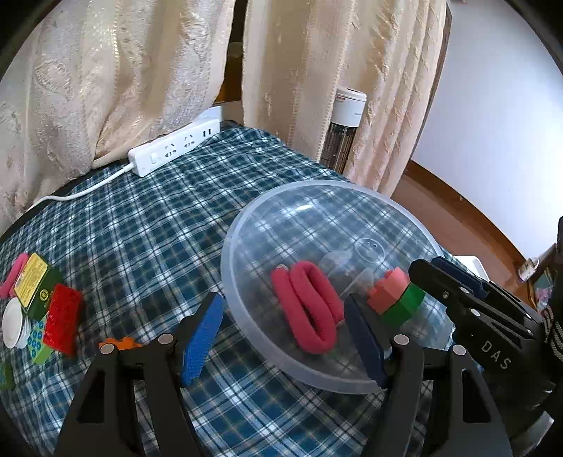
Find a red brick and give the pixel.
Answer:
[63,323]

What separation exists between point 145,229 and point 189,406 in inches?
7.43

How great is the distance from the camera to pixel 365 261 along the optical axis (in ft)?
0.71

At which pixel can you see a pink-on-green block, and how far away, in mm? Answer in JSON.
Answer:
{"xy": [394, 299], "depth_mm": 154}

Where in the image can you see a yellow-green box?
[35,292]

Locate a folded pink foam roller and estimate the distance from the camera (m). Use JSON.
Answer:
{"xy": [310, 309], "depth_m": 0.157}

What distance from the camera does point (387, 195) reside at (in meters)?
1.35

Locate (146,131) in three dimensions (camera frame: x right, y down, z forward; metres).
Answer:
(-0.207, -0.163, 0.252)

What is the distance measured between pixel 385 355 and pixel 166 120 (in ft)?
1.17

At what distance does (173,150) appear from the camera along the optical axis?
309 millimetres

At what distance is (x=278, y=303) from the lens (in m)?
0.18

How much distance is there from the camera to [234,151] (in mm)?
352

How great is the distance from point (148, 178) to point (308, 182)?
24.3 centimetres

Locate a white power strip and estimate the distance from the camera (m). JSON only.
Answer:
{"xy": [174, 151], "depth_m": 0.314}

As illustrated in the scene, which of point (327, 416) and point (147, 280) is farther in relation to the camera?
point (147, 280)

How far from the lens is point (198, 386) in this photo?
0.397 feet

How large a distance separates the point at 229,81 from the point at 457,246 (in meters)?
1.99

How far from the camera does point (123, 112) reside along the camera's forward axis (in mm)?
266

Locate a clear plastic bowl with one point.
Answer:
(226, 253)

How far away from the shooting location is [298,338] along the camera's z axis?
0.14m

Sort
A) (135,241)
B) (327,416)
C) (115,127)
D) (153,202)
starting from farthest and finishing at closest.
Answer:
(115,127) > (153,202) > (135,241) > (327,416)

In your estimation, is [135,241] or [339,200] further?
[339,200]

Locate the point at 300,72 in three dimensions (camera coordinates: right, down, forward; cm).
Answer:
(3.9, -35.7, 36.6)
